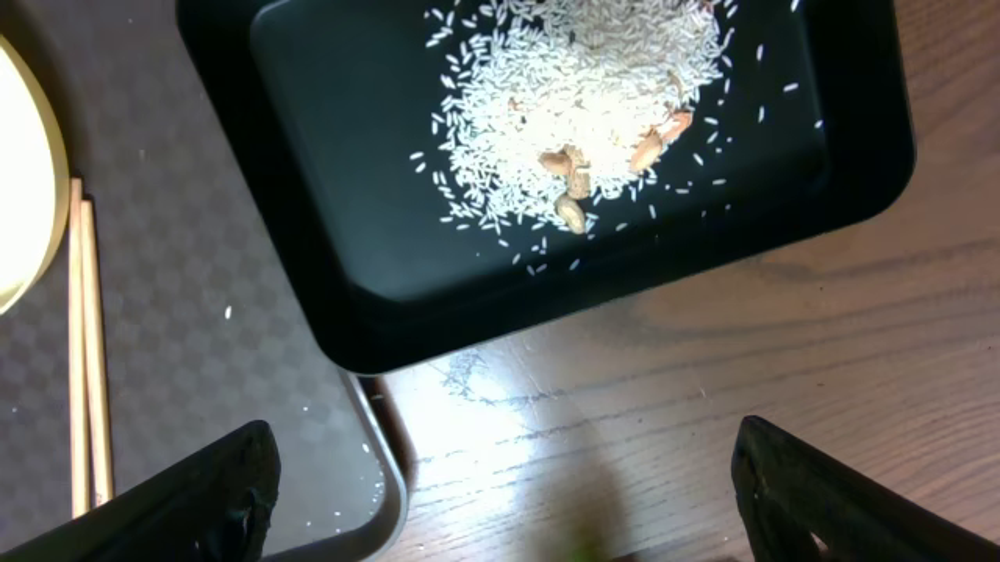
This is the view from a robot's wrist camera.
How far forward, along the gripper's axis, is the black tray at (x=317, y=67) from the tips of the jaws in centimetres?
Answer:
18.7 cm
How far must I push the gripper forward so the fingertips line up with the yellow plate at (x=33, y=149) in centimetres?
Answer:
17.1 cm
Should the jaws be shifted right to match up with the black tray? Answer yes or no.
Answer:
no
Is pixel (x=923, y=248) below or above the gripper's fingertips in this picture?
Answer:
above
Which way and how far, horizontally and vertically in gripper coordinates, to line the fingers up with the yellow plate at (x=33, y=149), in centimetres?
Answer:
left by 22.2 cm, then up by 2.8 cm
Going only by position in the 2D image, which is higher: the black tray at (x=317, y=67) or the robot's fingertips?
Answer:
the black tray at (x=317, y=67)
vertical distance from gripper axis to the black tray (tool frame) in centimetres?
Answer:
up by 6.3 cm
